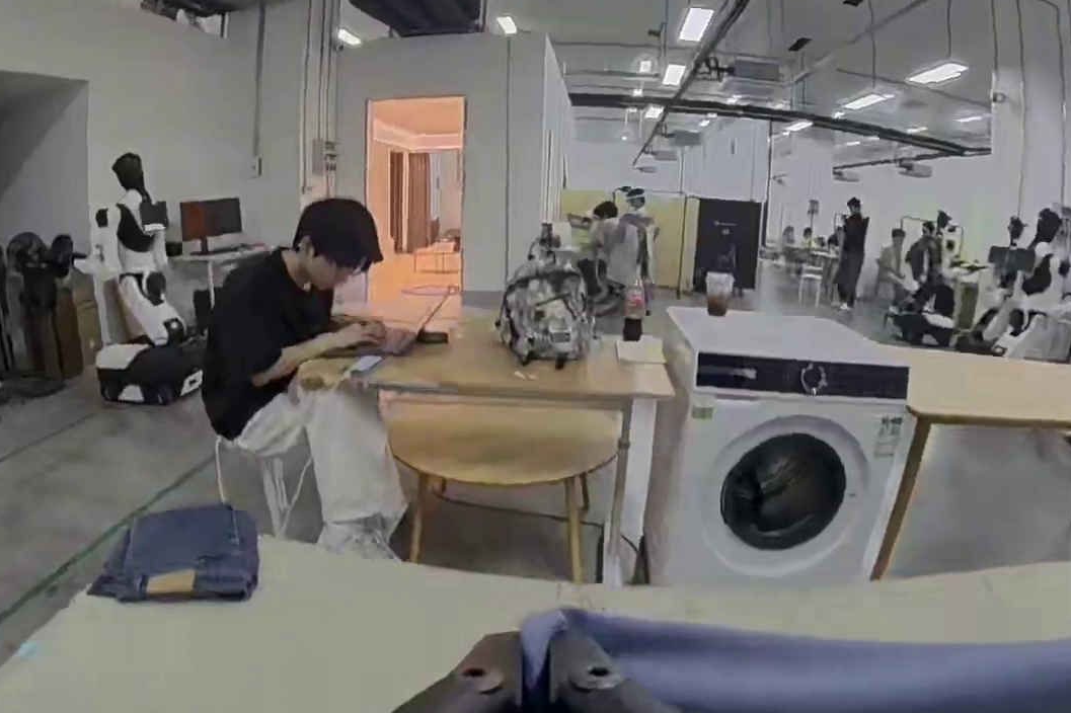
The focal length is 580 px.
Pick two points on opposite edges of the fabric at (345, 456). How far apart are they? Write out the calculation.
Physical size ~ 47.4 cm
Endpoints: (278, 397), (404, 508)
Size in pixels = sqrt((404 - 278)**2 + (508 - 397)**2) = 168 px
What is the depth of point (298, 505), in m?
1.667
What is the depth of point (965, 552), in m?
1.940
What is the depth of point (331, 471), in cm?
144.5
